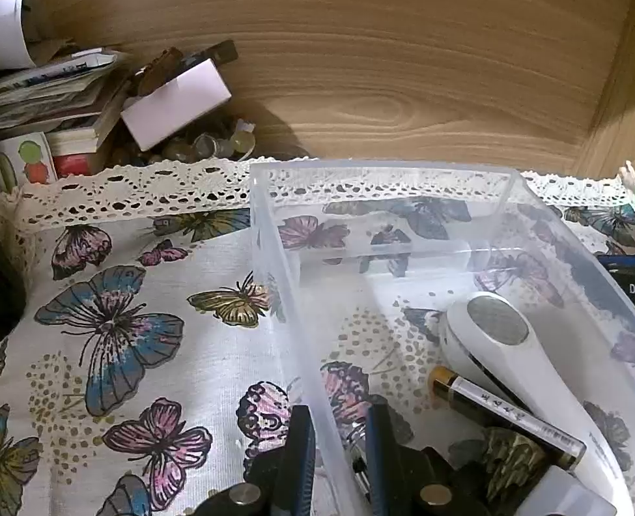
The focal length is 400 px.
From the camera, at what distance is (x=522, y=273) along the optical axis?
0.240 metres

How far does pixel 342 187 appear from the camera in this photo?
0.684ft

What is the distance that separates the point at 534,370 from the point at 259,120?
29.1 centimetres

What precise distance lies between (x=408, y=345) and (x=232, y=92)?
0.820 feet

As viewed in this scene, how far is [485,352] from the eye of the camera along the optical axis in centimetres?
16.7

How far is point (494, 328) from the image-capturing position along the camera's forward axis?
17.4 cm

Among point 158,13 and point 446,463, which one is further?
point 158,13

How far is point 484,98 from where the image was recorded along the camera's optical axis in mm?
367

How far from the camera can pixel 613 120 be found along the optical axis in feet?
1.187

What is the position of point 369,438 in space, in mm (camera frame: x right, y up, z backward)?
(14, -48, -98)

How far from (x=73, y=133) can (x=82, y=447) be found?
177mm

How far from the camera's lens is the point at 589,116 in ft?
1.286

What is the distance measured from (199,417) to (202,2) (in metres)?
0.293

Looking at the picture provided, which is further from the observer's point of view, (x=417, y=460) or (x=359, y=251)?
(x=359, y=251)

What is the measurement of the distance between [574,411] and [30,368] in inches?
10.91

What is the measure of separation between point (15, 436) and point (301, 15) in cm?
34.5

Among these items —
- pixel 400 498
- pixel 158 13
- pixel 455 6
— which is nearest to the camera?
pixel 400 498

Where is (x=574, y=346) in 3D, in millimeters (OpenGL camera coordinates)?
(159, -50, -207)

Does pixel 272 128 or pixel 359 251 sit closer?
pixel 359 251

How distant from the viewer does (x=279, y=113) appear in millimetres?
340

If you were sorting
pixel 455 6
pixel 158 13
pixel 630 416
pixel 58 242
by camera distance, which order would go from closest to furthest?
1. pixel 630 416
2. pixel 58 242
3. pixel 158 13
4. pixel 455 6

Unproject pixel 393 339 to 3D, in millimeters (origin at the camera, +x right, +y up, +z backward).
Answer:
(41, -43, -208)

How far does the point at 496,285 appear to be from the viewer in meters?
0.249
